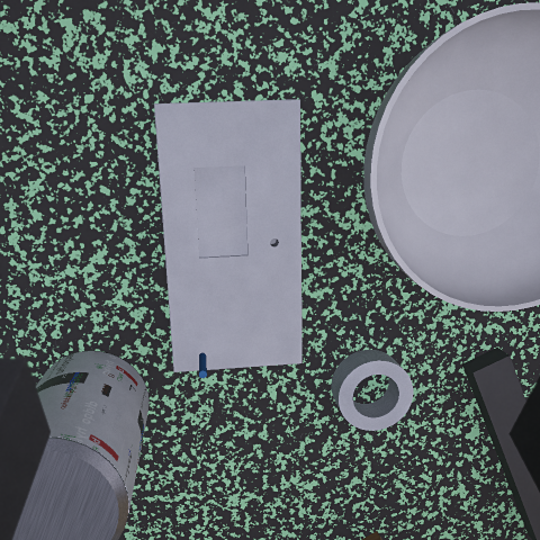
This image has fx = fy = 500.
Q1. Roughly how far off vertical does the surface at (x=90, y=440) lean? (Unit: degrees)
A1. 0

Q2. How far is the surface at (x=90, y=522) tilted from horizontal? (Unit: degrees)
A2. 0

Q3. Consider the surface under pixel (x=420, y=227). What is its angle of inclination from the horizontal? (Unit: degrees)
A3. 29

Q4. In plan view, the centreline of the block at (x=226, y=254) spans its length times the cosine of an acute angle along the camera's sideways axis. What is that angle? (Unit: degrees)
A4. 89

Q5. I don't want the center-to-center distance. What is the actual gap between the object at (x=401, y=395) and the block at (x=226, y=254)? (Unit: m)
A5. 0.032

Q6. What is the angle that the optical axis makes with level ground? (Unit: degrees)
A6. 74

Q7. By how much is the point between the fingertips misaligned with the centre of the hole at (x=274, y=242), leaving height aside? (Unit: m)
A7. 0.030

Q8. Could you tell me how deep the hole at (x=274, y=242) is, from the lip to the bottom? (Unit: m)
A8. 0.010

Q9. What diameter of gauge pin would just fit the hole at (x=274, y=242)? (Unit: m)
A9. 0.005

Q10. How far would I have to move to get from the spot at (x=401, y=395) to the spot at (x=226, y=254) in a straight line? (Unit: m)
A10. 0.153

